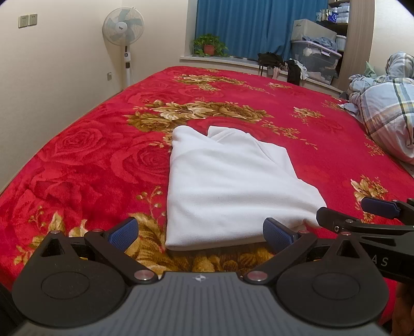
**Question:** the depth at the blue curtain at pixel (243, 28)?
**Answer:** Around 2.031 m

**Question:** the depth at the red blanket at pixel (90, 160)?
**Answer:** Around 0.373 m

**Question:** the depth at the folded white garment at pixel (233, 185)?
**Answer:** Around 0.287 m

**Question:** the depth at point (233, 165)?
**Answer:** Around 0.328 m

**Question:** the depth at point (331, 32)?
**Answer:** Around 1.504 m

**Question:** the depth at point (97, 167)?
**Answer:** Around 0.357 m

